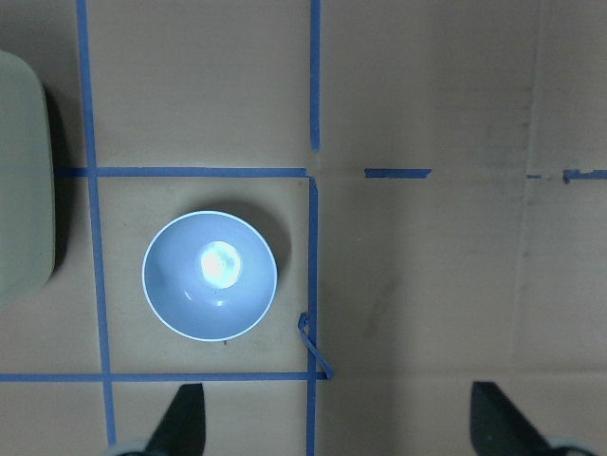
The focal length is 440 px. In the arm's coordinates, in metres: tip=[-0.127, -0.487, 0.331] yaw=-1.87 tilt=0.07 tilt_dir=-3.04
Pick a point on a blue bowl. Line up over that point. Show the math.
Blue bowl: at (210, 275)
Where the gripper would land: (309, 231)
Error right in the image ≈ -0.111 m
Error up in the image ≈ -0.049 m
Image right, in the arm's axes = (cos(yaw), sin(yaw)) = (cos(-1.87), sin(-1.87)) = (-0.295, -0.956)
Image up, in the arm's axes = (-sin(yaw), cos(yaw)) = (0.956, -0.295)
Move = error right × image right + error up × image up = -0.111 × (-0.295, -0.956) + (-0.049) × (0.956, -0.295) = (-0.014, 0.121) m
Goal = tip + move = (-0.127, -0.487) + (-0.014, 0.121) = (-0.141, -0.366) m
Distance to move = √((-0.014)² + 0.121²) = 0.122 m
Lined up to begin with (within 0.02 m)? 0.122 ≥ 0.02, so no
